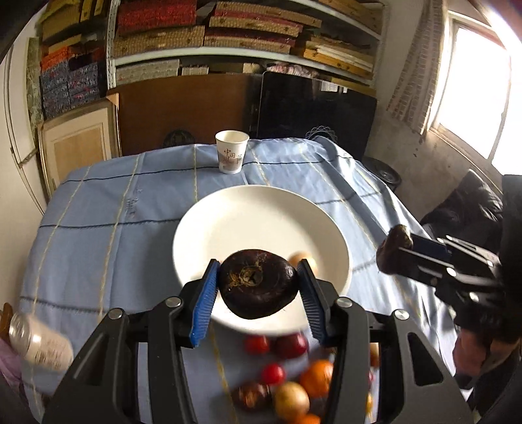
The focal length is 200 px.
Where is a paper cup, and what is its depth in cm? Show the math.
Pixel: (229, 158)
Endpoints: (217, 152), (244, 152)
Size in pixels = 244 - 217 = 27 px
Physical size ≈ 5.9 cm
Depth = focal length × physical size / size in pixels = 200 × 5.9 / 27 = 43.7 cm
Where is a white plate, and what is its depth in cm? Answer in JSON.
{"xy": [278, 221], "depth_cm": 35.1}
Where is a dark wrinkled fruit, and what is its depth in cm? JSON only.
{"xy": [258, 283], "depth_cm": 10.7}
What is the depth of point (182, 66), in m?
0.899
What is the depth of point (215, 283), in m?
0.107
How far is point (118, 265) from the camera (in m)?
0.245
